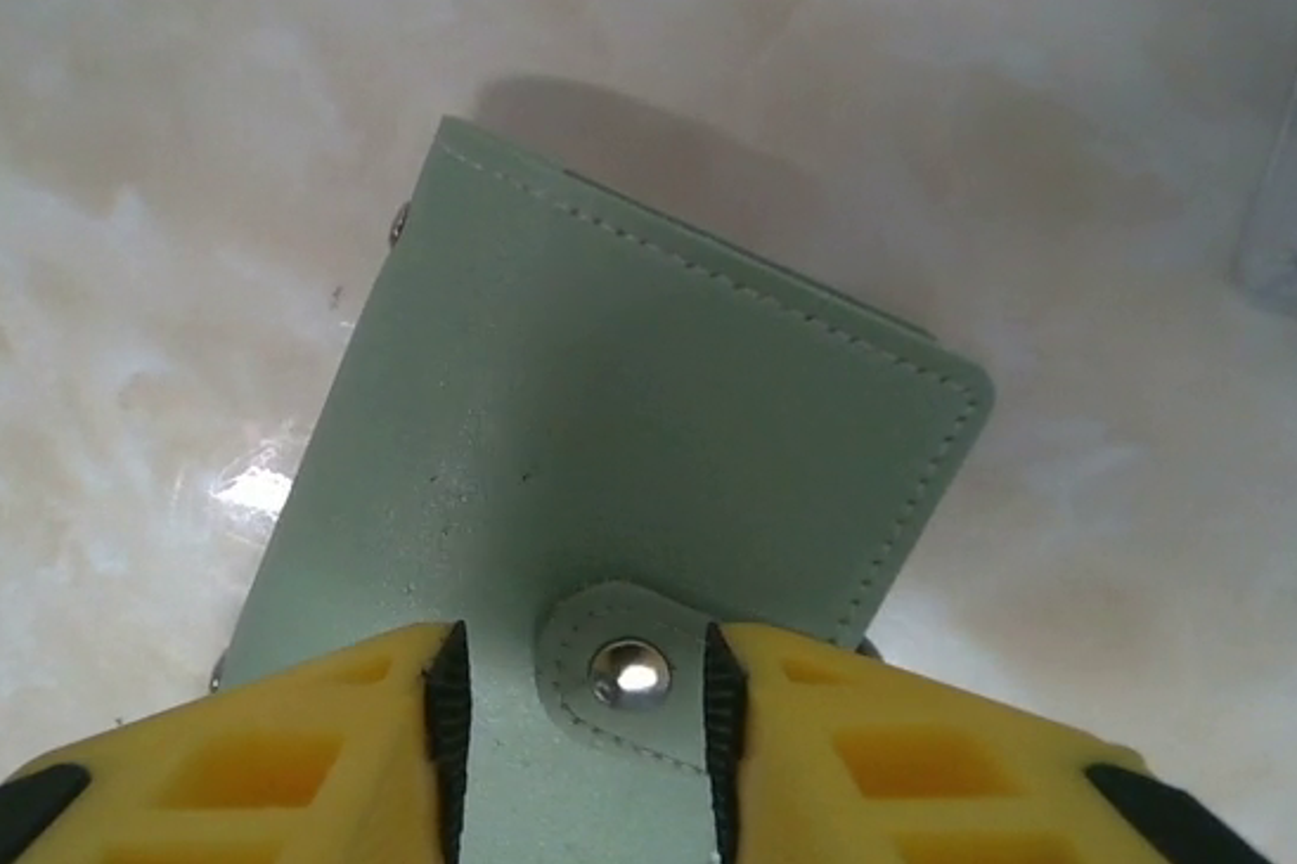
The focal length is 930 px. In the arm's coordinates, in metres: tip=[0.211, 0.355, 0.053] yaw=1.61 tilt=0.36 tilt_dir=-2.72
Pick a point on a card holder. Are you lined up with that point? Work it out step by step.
Card holder: at (630, 375)
Going straight down, the gripper lands at: (610, 587)
Error right in the image ≈ 0.002 m
Error up in the image ≈ 0.026 m
Image right, in the arm's axes = (cos(yaw), sin(yaw)) = (cos(1.61), sin(1.61)) = (-0.039, 0.999)
Image up, in the arm's axes = (-sin(yaw), cos(yaw)) = (-0.999, -0.039)
Move = error right × image right + error up × image up = 0.002 × (-0.039, 0.999) + 0.026 × (-0.999, -0.039) = (-0.026, 0.001) m
New position = tip + move = (0.211, 0.355) + (-0.026, 0.001) = (0.185, 0.356) m
Distance to move = √((-0.026)² + 0.001²) = 0.026 m
Lined up (within 0.02 m)? 0.026 ≥ 0.02, so no
